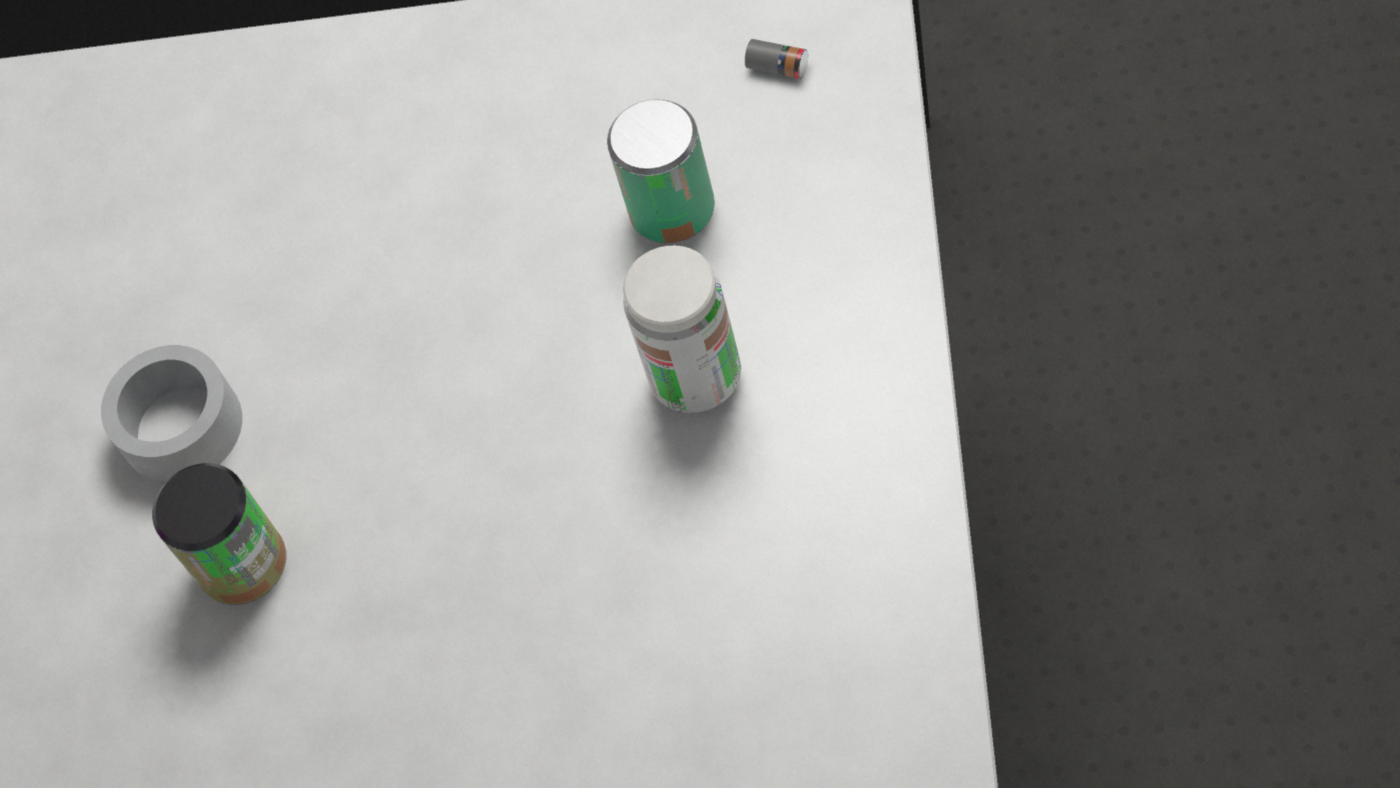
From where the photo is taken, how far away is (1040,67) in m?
2.75

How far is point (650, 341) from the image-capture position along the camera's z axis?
172.9 centimetres

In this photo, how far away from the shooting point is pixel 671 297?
1.71 meters

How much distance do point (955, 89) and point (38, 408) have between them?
4.145 feet

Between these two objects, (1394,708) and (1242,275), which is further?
(1242,275)

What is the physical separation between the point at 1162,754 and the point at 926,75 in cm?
90.0

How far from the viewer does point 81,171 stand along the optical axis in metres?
2.04

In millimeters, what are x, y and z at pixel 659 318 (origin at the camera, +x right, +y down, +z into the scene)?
(-30, -57, 1707)

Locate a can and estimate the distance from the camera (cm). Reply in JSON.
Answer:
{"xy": [661, 170], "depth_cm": 181.3}

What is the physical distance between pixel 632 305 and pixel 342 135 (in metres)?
0.43

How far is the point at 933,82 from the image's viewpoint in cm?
276.5

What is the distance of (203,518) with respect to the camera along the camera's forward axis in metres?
1.72

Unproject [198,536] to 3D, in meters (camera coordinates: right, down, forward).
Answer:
(-0.377, 0.107, 1.711)

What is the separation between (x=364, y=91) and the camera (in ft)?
6.67

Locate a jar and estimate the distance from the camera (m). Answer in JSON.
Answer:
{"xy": [681, 329], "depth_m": 1.713}

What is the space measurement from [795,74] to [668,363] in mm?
340

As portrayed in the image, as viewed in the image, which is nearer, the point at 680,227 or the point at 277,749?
the point at 277,749

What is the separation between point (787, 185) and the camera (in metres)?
1.92

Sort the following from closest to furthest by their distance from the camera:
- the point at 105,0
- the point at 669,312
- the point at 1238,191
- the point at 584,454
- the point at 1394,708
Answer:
the point at 669,312, the point at 584,454, the point at 1394,708, the point at 105,0, the point at 1238,191
